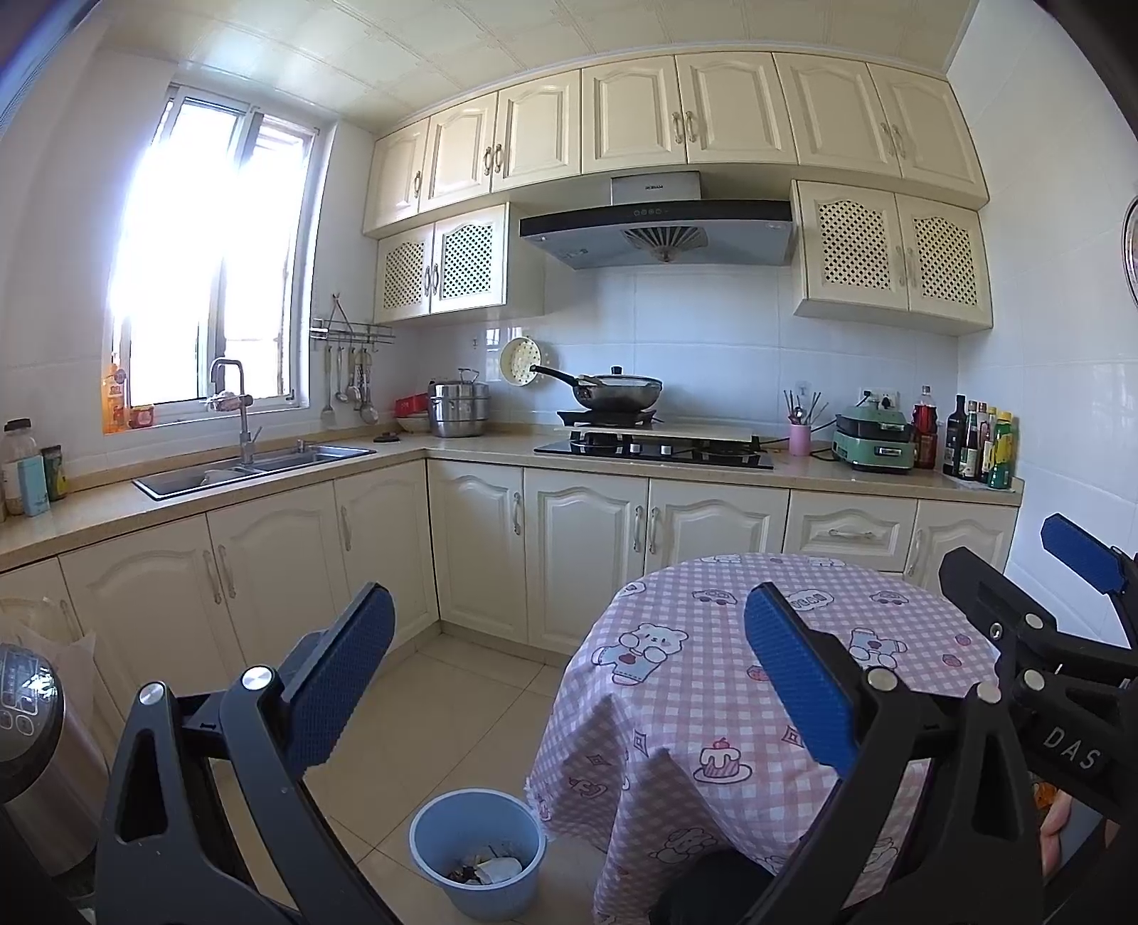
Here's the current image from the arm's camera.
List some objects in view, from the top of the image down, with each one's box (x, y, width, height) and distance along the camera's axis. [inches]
- black range hood: [519, 171, 275, 98], 46.6 in
- white colander: [499, 337, 43, 49], 77.4 in
- silver faucet: [206, 357, 57, 108], 43.4 in
- black frying pan: [530, 365, 132, 48], 57.8 in
- green electric cooker: [833, 398, 82, 74], 43.0 in
- black gas stove: [534, 426, 240, 44], 54.0 in
- stainless steel sink: [134, 443, 240, 57], 44.1 in
- pink checkered tablecloth: [527, 554, 467, 371], 13.2 in

